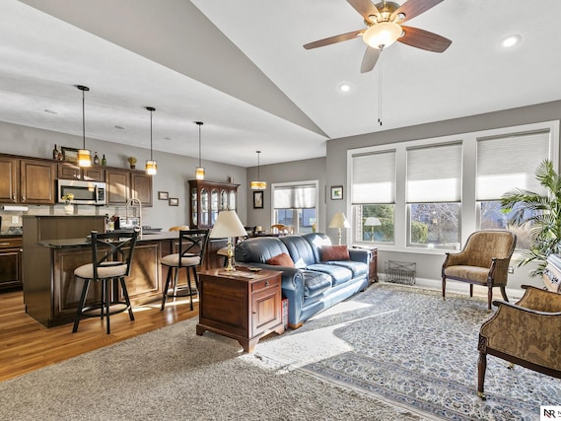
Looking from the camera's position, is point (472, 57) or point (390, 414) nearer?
point (390, 414)

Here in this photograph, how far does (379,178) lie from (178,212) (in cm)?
486

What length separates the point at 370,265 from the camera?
4.94 metres

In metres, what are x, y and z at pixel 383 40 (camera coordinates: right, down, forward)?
(0.82, -1.36, 2.32)

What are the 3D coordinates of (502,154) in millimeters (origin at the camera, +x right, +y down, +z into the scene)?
(3375, -853, 4380)

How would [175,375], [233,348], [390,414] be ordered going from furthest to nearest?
[233,348] → [175,375] → [390,414]

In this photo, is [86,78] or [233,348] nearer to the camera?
[233,348]

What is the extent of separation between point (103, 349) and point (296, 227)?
6.05 m

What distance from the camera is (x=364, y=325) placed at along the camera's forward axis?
320 cm

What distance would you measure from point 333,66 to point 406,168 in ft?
7.67

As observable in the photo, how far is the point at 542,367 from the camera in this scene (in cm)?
174

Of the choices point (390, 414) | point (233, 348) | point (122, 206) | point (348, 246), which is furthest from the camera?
point (122, 206)

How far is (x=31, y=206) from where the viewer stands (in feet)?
16.8

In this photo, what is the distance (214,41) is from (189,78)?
666 mm

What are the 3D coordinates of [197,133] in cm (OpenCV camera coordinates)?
(-154, -143, 541)

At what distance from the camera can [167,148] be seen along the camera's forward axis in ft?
21.9

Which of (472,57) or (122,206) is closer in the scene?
(472,57)

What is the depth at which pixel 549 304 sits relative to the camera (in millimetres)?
2173

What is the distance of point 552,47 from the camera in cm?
318

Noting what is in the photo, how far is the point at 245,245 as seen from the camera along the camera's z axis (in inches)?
145

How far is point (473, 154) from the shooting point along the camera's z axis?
4.54 metres

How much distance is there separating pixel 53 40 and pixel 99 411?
290 cm

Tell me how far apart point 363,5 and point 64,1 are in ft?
7.51
